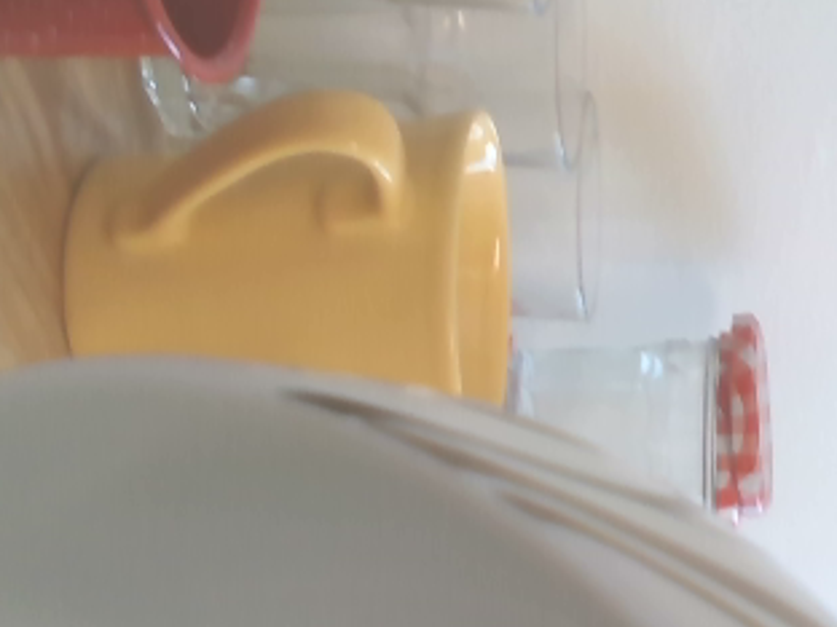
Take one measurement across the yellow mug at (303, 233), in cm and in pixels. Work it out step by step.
Actual size ≈ 13.7 cm
Edges: (74, 207), (509, 257)
Apparent size = √((509 - 74)² + (257 - 207)²) = 438 px
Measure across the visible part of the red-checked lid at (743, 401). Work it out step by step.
Actual size ≈ 8.0 cm
Edges: (743, 314), (743, 513)
Apparent size = 513 - 314 = 199 px
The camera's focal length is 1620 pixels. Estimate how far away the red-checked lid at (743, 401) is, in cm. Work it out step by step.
Depth = focal length × actual size / apparent size = 1620 × 8.0 / 199 = 65.1 cm
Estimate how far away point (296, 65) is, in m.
0.527
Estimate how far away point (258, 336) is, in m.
0.443
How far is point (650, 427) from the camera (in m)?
0.648
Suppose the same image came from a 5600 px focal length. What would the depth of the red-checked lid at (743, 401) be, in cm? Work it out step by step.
Depth = focal length × actual size / apparent size = 5600 × 8.0 / 199 = 225.1 cm
